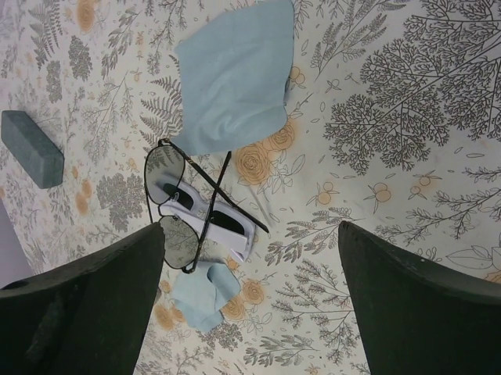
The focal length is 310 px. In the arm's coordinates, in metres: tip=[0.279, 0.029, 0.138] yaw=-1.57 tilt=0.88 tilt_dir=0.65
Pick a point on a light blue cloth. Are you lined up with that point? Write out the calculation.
Light blue cloth: pixel (236, 62)
Where the gripper would land if lowered vertically: (343, 188)
Offset right in the image ~ -0.103 m
Offset up in the image ~ 0.108 m
Image right, in the arm's axes = (cos(yaw), sin(yaw)) = (cos(-1.57), sin(-1.57)) = (0.001, -1.000)
Image up, in the arm's axes = (-sin(yaw), cos(yaw)) = (1.000, 0.001)
Move = offset right * image right + offset up * image up = -0.103 * (0.001, -1.000) + 0.108 * (1.000, 0.001) = (0.108, 0.103) m
New position = tip + move = (0.279, 0.029) + (0.108, 0.103) = (0.387, 0.132) m
Distance to move = sqrt(0.108**2 + 0.103**2) = 0.149 m
Lined up (within 0.02 m)? 0.149 >= 0.02, so no
